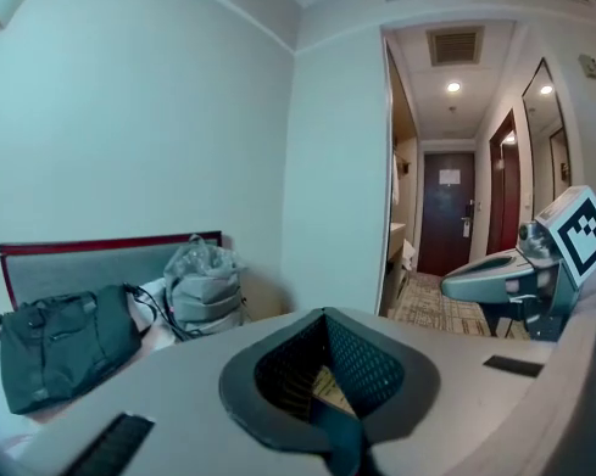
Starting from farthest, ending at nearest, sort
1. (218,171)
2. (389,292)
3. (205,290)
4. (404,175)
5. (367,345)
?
(404,175) → (389,292) → (218,171) → (205,290) → (367,345)

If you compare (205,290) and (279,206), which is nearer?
(205,290)

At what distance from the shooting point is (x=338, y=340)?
9.2 cm

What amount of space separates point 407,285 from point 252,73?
9.118ft

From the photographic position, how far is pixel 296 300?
1.213 m

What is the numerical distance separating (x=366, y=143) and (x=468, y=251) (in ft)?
8.947

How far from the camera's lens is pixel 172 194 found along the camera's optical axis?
67.1 centimetres

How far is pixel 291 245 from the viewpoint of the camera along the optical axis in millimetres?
1177

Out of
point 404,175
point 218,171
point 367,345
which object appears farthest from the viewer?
point 404,175

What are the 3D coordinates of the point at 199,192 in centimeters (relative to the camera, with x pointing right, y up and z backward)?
(-43.8, 19.0, -76.0)

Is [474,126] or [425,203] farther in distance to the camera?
[425,203]

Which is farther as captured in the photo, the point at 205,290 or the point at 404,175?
the point at 404,175

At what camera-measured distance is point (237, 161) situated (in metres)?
0.872

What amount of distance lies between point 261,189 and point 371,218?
621 millimetres

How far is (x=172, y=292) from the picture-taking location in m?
0.541

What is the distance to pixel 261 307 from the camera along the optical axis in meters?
1.161

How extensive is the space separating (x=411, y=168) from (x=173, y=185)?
2525 millimetres

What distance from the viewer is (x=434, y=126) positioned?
5.852 ft

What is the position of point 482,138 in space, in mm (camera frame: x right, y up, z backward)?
(2375, 1258, -1499)

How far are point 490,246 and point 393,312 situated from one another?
139.1cm

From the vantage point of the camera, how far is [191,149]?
2.270 ft

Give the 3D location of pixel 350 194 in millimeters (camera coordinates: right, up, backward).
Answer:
(264, 222, -891)

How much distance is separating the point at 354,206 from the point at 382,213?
0.486ft
